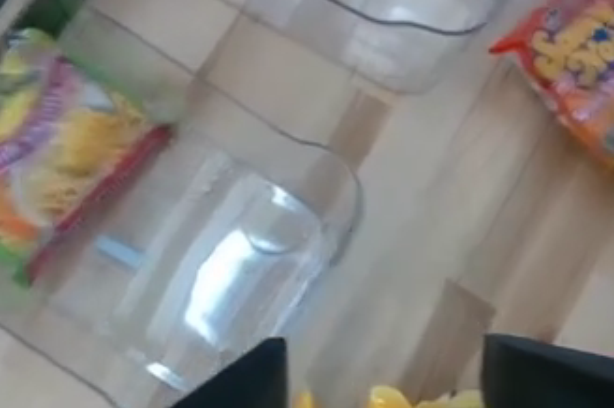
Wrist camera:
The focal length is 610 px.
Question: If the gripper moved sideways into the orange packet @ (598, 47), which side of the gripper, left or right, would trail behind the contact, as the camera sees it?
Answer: Left.

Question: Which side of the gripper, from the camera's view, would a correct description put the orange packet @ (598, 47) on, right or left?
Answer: Right.

